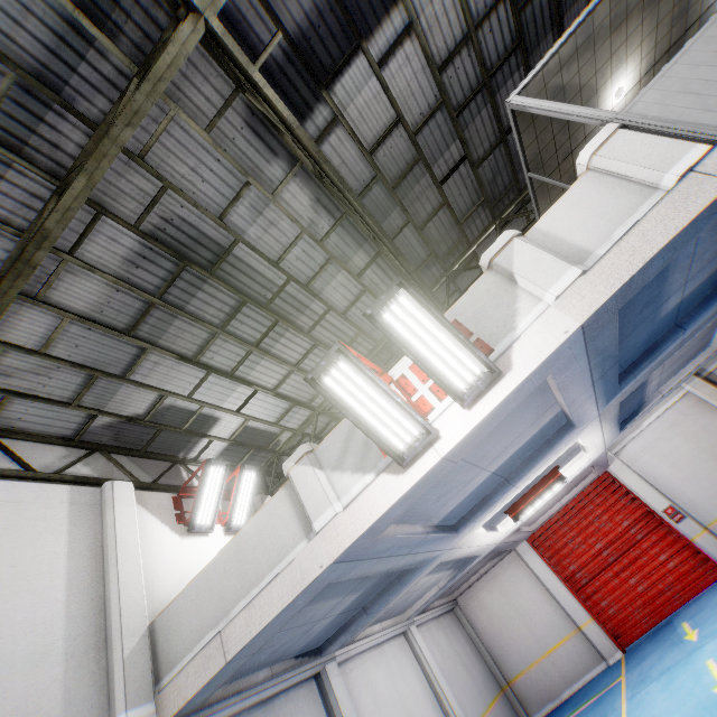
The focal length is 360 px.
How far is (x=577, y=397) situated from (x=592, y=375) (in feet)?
1.47

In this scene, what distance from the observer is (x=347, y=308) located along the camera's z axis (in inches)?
364

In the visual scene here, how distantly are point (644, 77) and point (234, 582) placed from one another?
11.3 meters

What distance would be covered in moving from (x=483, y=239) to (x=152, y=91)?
833 centimetres

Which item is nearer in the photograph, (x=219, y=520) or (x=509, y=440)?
(x=509, y=440)

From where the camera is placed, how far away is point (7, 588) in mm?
5148

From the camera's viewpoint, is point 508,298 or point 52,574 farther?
point 52,574

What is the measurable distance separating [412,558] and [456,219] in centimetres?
785

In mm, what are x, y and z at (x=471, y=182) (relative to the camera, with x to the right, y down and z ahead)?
(2775, -4349, 8836)

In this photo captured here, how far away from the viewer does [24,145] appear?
4.75 m

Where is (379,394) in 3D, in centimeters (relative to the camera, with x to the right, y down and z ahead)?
(24, 42, 418)

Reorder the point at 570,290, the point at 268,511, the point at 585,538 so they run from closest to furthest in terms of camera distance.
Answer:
the point at 570,290 → the point at 268,511 → the point at 585,538

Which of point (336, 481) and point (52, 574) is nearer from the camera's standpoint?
point (336, 481)

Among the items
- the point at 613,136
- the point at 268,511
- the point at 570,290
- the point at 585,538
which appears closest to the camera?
the point at 570,290

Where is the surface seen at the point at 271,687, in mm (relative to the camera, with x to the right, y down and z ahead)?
(-1565, 5926, 6461)

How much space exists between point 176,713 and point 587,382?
7.40 m

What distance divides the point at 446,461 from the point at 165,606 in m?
6.01

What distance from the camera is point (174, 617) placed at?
18.7ft

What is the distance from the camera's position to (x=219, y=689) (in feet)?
18.8

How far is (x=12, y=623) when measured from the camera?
4.92 meters

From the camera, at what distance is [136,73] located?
474 cm

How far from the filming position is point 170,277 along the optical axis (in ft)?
21.9

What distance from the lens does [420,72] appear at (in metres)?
6.68
